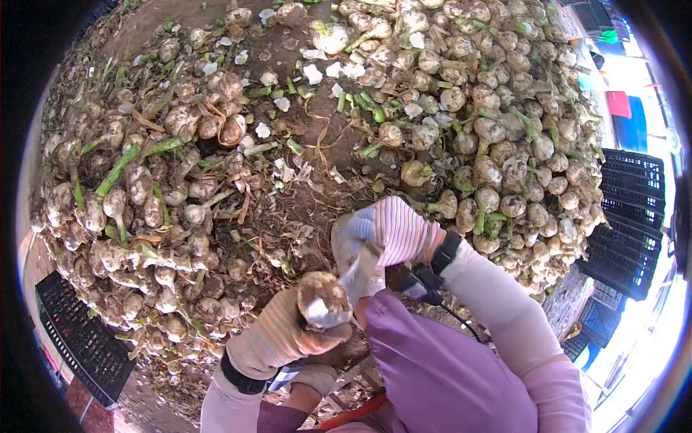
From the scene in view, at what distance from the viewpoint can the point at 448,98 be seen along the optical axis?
0.333 meters

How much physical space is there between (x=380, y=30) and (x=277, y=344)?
1.645ft

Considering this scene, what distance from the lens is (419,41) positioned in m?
0.285

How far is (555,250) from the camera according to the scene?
343 mm

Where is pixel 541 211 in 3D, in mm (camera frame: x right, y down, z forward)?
(375, -28, 322)

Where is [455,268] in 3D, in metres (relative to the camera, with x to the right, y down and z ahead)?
(0.131, 0.055, 0.260)

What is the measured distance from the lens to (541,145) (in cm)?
27.8

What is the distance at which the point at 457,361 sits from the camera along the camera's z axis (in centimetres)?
15.8

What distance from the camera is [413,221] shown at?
0.283 m

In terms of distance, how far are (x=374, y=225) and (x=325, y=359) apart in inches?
16.90

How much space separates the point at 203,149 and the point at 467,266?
48.1 centimetres

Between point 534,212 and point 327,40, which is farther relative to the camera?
point 534,212

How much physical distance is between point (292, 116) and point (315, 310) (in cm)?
33.8

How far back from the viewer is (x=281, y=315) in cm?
19.4

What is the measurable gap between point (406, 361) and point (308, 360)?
14.85 inches

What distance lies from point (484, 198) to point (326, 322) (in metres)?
0.362

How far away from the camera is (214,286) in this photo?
33.4 cm

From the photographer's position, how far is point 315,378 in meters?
0.446

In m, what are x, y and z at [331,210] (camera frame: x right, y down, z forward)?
(-0.040, -0.029, 0.411)
